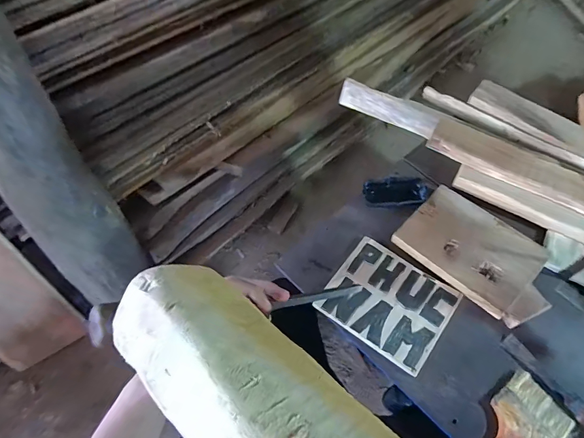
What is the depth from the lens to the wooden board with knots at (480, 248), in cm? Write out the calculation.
Opposite edges: (417, 209), (550, 307)
Actual size across the view ≈ 26.8 cm
Apparent size = √((550 − 417)² + (307 − 209)²) = 165 px
Focal length ≈ 370 px
Distance = focal length × actual size ÷ apparent size = 370 × 26.8 ÷ 165 = 60.1 cm
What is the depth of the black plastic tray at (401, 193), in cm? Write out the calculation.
Opposite edges: (362, 191), (430, 191)
Actual size across the view ≈ 12.0 cm
Apparent size = 430 − 362 = 68 px
Distance = focal length × actual size ÷ apparent size = 370 × 12.0 ÷ 68 = 65.3 cm
